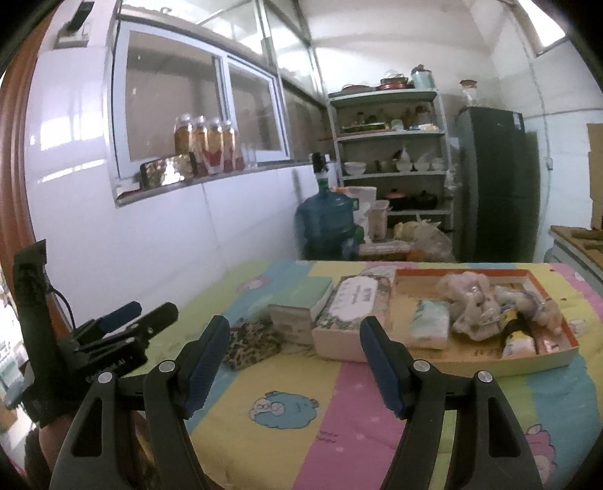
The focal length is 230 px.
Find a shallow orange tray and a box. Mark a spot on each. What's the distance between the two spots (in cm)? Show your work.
Shallow orange tray: at (478, 352), depth ≈ 21.2 cm
Box: at (296, 308), depth ≈ 29.6 cm
Difference across the image ≈ 24.1 cm
Depth difference = 29.6 - 21.2 = 8.4 cm
Distance = sqrt(difference across the image^2 + depth difference^2) = sqrt(24.1^2 + 8.4^2) = 25.5 cm
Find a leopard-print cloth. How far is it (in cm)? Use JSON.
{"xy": [254, 342], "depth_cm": 31.2}
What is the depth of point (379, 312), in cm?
27.2
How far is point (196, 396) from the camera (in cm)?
6.8
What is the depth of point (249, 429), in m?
0.198
